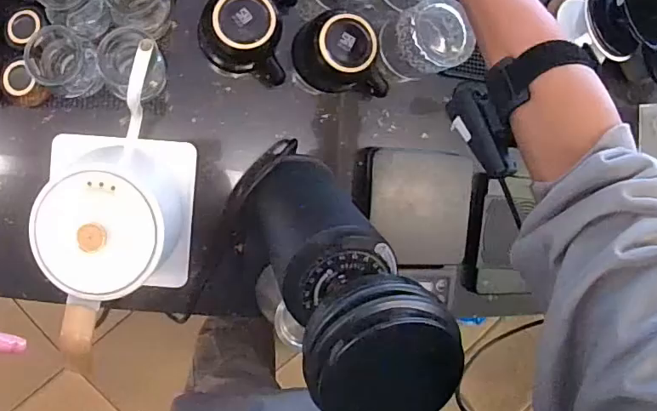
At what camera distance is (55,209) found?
333 millimetres

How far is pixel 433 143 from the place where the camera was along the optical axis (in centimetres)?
61.6

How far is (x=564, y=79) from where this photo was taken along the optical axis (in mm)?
308

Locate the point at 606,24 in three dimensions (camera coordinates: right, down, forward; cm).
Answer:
(37.7, -22.7, 59.3)

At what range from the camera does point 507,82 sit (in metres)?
0.34

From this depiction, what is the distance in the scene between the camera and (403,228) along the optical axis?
2.030ft

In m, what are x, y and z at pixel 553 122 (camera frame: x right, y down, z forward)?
(0.147, -0.051, 0.315)

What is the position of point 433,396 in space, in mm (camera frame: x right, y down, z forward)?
(61, 104, 273)

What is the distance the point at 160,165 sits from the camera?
0.48 metres

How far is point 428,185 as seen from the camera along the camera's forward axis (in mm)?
616

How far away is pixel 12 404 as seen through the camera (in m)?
1.26

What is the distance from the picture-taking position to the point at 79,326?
0.35 m
